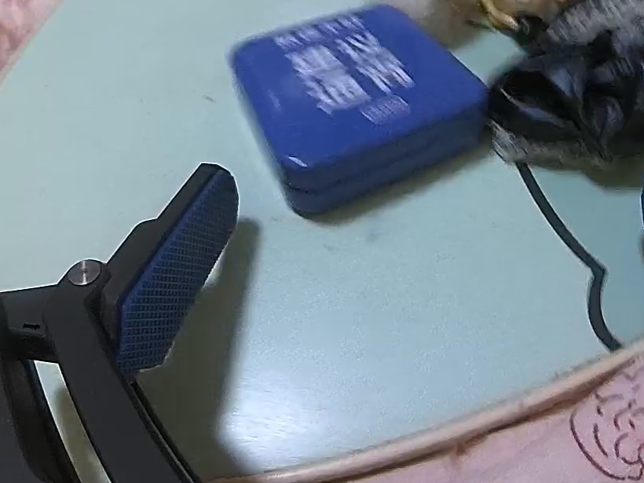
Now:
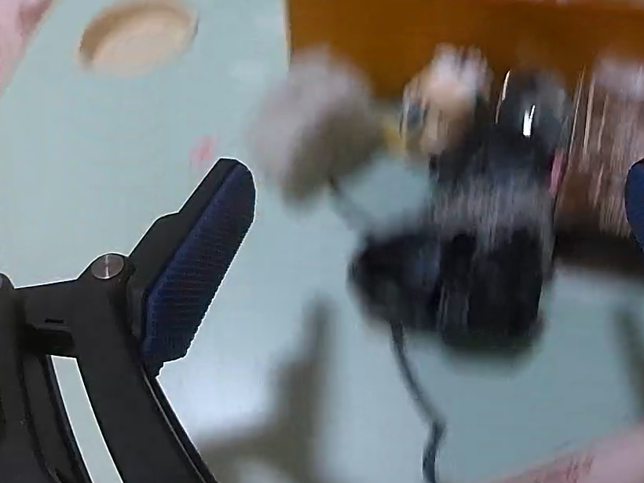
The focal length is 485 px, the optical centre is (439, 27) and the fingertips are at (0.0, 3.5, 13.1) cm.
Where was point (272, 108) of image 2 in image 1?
out of view
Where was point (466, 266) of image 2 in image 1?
[610, 68]
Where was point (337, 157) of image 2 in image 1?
[454, 11]
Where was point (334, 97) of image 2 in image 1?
out of view
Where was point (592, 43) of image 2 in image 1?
out of view
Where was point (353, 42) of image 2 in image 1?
out of view
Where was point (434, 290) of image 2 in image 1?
[583, 103]
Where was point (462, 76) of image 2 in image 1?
out of view
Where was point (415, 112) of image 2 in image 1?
out of view
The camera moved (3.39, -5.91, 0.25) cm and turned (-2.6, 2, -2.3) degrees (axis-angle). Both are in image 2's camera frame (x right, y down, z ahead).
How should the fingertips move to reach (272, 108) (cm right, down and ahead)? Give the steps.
In image 1: out of view, so can't triangulate
Estimated depth ~ 16.1 cm
Right of the camera ~ -5.9 cm
Down from the camera ~ 2.8 cm
From the fingertips = (right, down, depth) - fingertips = (-5.9, 2.8, 16.1) - (0.0, 3.5, 13.1) = (-5.9, -0.7, 3.0) cm
Would the fingertips close on that exact spot? no
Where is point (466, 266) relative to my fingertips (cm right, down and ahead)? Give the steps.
In image 1: (610, 68)
Lens distortion: too large to triangulate
Estimated depth ~ 12.6 cm
Right of the camera ~ 0.8 cm
Down from the camera ~ 6.8 cm
From the fingertips = (right, down, depth) - fingertips = (0.8, 6.8, 12.6) - (0.0, 3.5, 13.1) = (0.8, 3.3, -0.5) cm
Would the fingertips close on that exact spot? no
